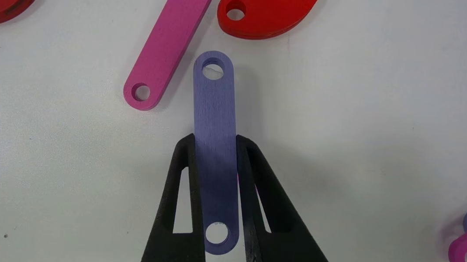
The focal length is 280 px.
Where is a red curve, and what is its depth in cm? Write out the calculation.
Pixel: (267, 17)
Opposite edges: (217, 20), (302, 20)
Size in pixels = 302 - 217 = 85 px
Real size ≈ 4.3 cm
Distance = focal length × real size / size in pixels = 280 × 4.3 / 85 = 14.2 cm
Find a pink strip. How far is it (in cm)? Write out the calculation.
Pixel: (164, 52)
Opposite edges: (147, 41), (181, 58)
Size in pixels = √((181 - 147)² + (58 - 41)²) = 38 px
Real size ≈ 1.9 cm
Distance = focal length × real size / size in pixels = 280 × 1.9 / 38 = 14.0 cm
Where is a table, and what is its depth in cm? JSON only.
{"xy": [27, 174], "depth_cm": 14.6}
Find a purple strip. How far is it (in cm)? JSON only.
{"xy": [214, 130], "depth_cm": 11.8}
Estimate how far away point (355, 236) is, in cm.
14.7
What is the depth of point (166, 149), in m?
0.146
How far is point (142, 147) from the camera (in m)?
0.146
